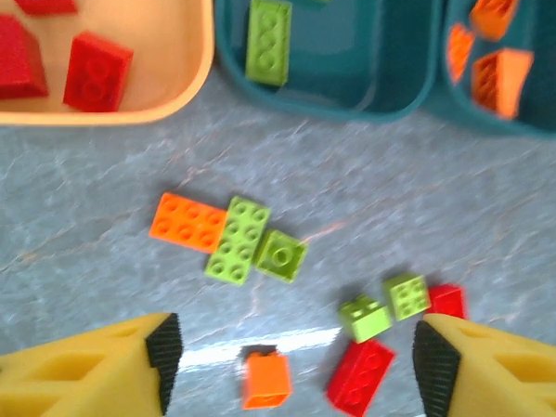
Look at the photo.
Question: Turning the camera which way, left or right, would fail to move the orange lego @ (187, 222) toward the centre of the frame?
(A) right
(B) left
Answer: (A) right

Question: Sweeping the small red lego @ (366, 361) away from the orange lego @ (187, 222) means moving it which way in the image, left or right?
(A) left
(B) right
Answer: (B) right

Question: Poking the small red lego @ (366, 361) so it moves toward the image's vertical centre line: left or right side?
(A) right
(B) left
Answer: (A) right

Question: Would telling the robot to swing its gripper rightward in the camera frame send it away from it or toward it, with respect to the yellow-green lego @ (364, 317)?
(A) toward it
(B) away from it
Answer: (A) toward it

